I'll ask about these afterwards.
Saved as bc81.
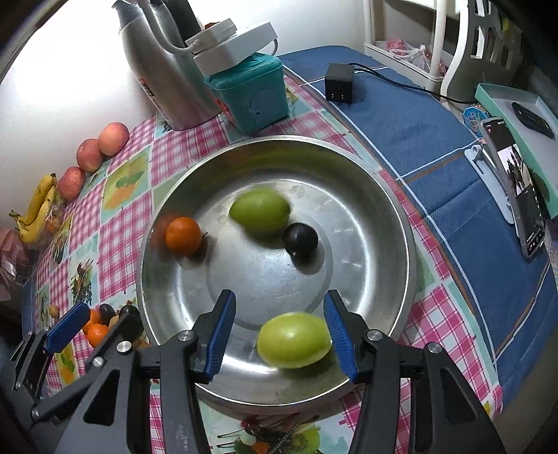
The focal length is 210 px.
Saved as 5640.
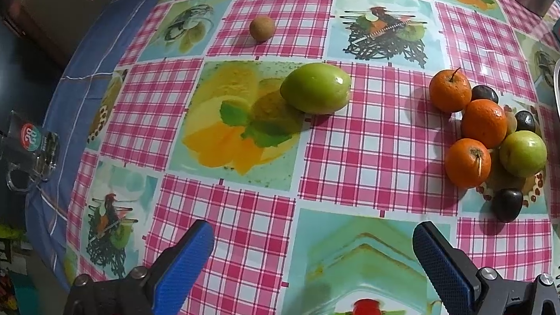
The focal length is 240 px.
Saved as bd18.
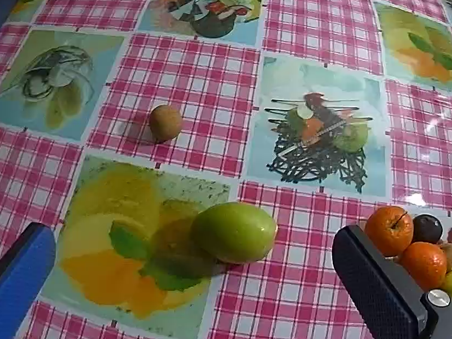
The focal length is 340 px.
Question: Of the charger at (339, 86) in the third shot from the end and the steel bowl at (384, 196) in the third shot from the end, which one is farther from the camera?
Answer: The charger

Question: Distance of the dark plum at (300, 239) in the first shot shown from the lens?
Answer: 16.2 cm

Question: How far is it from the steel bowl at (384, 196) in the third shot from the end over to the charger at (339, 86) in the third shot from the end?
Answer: 17.9 cm

